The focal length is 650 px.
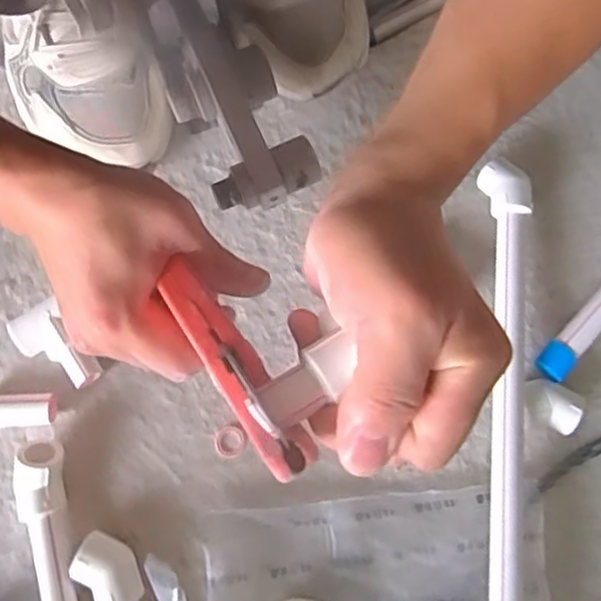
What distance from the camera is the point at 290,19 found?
47.8 centimetres

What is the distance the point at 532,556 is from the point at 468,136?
0.998 feet

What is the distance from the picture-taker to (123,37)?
1.522 feet

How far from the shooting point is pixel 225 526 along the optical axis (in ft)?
1.534

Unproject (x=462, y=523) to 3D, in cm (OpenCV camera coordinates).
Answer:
(10.9, 14.7, 46.4)

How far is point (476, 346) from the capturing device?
24.7cm

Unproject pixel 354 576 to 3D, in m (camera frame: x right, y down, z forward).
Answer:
(0.036, 0.179, 0.461)

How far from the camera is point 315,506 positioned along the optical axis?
1.530 feet

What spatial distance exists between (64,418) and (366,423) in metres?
0.301

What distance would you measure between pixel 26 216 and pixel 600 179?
16.88 inches

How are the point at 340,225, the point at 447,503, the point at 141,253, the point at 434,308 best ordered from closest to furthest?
the point at 434,308, the point at 340,225, the point at 141,253, the point at 447,503

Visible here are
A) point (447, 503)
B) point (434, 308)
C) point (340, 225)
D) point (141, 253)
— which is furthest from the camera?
point (447, 503)

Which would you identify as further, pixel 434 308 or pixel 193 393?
pixel 193 393

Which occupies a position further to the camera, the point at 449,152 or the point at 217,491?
the point at 217,491

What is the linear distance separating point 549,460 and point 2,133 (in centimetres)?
40.5

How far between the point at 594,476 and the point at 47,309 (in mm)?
399

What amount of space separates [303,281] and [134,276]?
200 millimetres

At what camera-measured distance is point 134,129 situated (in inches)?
18.55

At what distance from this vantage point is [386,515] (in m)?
0.467

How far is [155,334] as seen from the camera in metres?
0.325

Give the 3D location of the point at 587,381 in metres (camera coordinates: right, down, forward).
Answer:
(0.208, 0.056, 0.484)

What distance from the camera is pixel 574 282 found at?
495 millimetres

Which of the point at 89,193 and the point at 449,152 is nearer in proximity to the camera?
the point at 449,152
